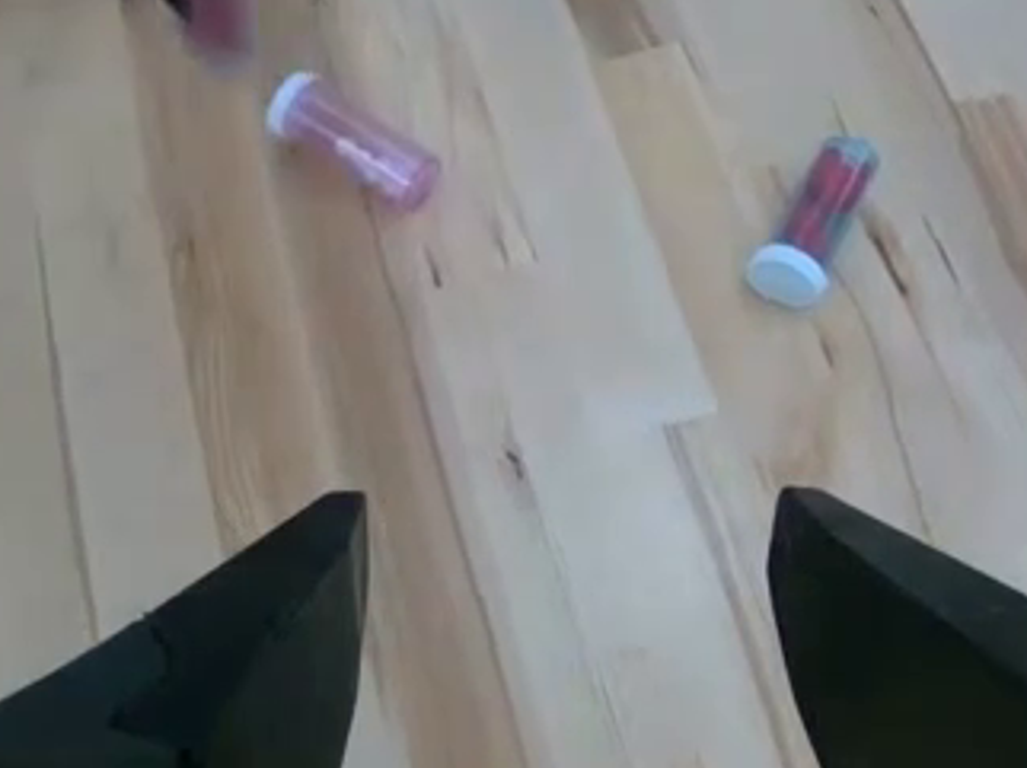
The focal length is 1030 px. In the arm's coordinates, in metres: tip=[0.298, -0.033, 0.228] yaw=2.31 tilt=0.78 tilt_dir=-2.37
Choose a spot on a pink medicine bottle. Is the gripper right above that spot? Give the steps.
Pink medicine bottle: pixel (792, 262)
Where the gripper would land: (533, 719)
Error right in the picture ≈ 0.090 m
Error up in the picture ≈ 0.146 m
Picture right, in the arm's axes = (cos(yaw), sin(yaw)) = (cos(2.31), sin(2.31)) = (-0.674, 0.739)
Picture up, in the arm's axes = (-sin(yaw), cos(yaw)) = (-0.739, -0.674)
Move = error right · picture right + error up · picture up = 0.090 · (-0.674, 0.739) + 0.146 · (-0.739, -0.674) = (-0.169, -0.032) m
New position = tip + move = (0.298, -0.033) + (-0.169, -0.032) = (0.129, -0.065) m
Distance to move = √((-0.169)² + (-0.032)²) = 0.172 m
Lined up (within 0.02 m)? 0.172 ≥ 0.02, so no
